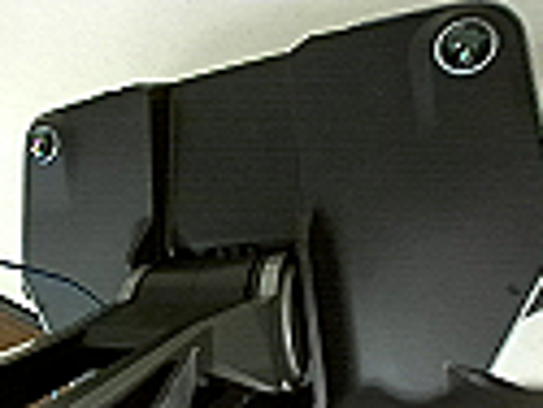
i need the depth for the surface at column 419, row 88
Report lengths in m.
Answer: Close to 0.398 m.
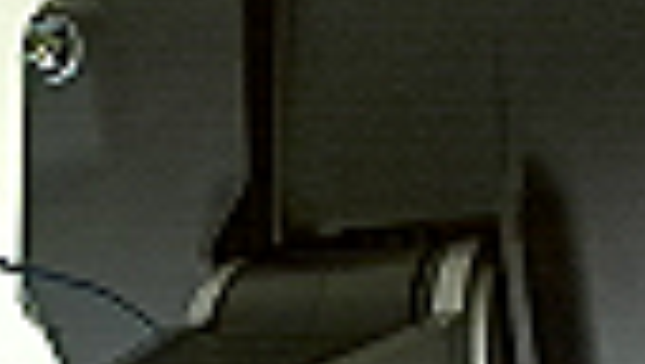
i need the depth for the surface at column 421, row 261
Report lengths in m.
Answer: Close to 0.360 m.
